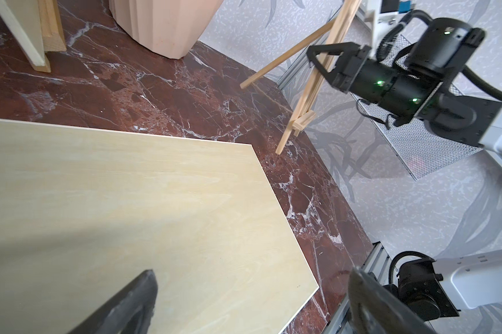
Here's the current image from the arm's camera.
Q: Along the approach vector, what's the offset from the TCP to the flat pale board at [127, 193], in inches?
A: 4.8 inches.
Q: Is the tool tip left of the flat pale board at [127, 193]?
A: No.
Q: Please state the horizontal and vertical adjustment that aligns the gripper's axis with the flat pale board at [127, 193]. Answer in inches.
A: 5.6 inches to the left, then 1.3 inches down.
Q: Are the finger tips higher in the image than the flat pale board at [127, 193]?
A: No.
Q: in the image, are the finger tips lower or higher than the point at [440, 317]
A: Higher.
